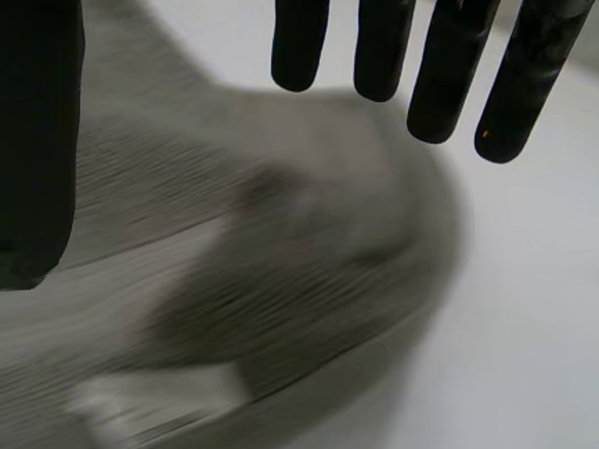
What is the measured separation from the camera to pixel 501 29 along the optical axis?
2.068 ft

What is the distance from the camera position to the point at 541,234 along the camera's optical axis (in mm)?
337

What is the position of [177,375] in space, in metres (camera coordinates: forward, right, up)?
(0.201, -0.045, -0.056)

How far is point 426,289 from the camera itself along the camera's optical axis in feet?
0.895

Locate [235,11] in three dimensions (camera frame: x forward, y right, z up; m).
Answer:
(0.450, -0.053, 0.176)

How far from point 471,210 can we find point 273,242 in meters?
0.137

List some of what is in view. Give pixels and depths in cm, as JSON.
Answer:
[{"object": "white label", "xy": [152, 406], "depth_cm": 19.0}]

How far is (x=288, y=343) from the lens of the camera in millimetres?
225

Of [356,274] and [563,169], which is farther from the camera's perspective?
[563,169]

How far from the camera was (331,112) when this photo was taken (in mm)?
371

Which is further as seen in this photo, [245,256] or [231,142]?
[231,142]

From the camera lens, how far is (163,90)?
33.4cm

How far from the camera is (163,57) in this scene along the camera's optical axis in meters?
0.364

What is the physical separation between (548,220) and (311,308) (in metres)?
0.193

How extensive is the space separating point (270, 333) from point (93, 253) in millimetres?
82

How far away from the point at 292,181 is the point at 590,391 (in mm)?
180

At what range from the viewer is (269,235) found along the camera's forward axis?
26.8 cm
